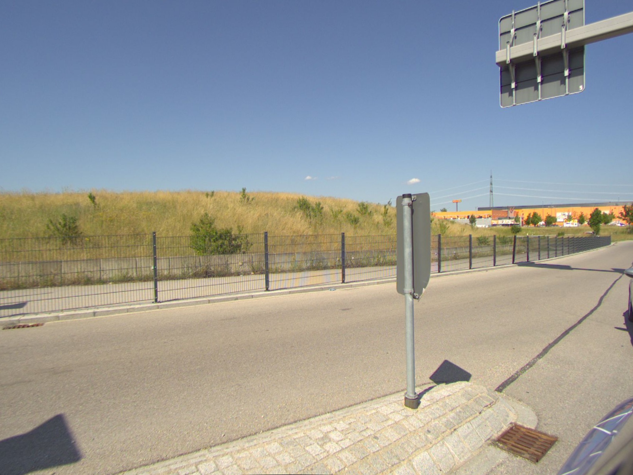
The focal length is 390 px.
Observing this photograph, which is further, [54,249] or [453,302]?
[54,249]

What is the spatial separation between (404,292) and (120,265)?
816 centimetres

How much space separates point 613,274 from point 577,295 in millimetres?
7460

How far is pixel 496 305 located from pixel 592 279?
781 centimetres

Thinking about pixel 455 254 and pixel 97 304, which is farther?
pixel 455 254

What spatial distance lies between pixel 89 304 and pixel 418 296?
6999mm

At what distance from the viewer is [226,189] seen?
35.0 metres

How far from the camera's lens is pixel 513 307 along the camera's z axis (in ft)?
26.7

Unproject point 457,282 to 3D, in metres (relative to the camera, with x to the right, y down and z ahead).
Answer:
(4.16, 1.26, 11.95)

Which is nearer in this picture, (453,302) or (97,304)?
(97,304)

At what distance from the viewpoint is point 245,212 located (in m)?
22.2

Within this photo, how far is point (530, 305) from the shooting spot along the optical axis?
27.5 feet

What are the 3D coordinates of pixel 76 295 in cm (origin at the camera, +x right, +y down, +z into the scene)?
(-549, 128, 867)

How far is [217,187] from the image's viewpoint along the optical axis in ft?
100

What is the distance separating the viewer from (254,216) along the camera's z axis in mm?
22297

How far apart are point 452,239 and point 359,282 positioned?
1081 inches

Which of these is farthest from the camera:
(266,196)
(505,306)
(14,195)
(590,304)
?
(266,196)

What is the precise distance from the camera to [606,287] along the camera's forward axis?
1159cm

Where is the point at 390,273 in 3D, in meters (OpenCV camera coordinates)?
(2.65, 1.24, 14.41)

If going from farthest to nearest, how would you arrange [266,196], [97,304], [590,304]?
[266,196] → [590,304] → [97,304]

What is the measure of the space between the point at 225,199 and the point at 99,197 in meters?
8.62

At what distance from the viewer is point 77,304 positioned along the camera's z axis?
7471mm

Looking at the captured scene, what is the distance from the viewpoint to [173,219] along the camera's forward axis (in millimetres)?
20555
